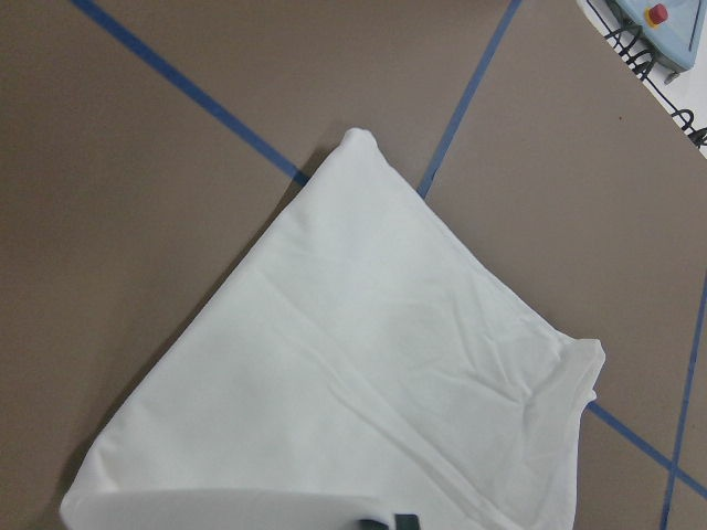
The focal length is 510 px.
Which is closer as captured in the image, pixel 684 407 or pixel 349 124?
pixel 349 124

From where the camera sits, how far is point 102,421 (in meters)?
0.28

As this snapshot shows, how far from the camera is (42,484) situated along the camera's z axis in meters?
0.27

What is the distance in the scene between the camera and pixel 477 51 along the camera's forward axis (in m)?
0.49

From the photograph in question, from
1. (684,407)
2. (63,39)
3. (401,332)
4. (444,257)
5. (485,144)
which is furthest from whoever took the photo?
(684,407)

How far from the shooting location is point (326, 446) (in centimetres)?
34.8

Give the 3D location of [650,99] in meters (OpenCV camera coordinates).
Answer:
(0.368, -0.209, 0.636)

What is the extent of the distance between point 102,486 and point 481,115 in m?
0.42

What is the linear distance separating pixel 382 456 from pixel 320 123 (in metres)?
0.25

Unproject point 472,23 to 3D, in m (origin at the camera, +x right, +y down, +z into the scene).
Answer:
(0.115, -0.237, 0.498)

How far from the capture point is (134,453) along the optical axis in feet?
0.95

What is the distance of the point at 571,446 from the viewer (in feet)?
1.49

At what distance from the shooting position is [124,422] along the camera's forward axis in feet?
0.95

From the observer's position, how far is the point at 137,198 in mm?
316

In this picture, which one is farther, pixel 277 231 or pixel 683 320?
pixel 683 320

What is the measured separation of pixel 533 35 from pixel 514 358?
342 millimetres

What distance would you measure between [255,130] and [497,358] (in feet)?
0.87

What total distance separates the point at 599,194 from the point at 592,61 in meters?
0.16

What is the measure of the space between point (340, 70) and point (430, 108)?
8.9cm

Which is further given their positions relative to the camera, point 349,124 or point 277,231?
point 349,124

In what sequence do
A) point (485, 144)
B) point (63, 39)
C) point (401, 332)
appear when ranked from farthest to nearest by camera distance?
1. point (485, 144)
2. point (401, 332)
3. point (63, 39)

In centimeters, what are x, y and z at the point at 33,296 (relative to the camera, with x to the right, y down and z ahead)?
(-17.5, 1.5, 28.0)

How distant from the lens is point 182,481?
0.30 meters
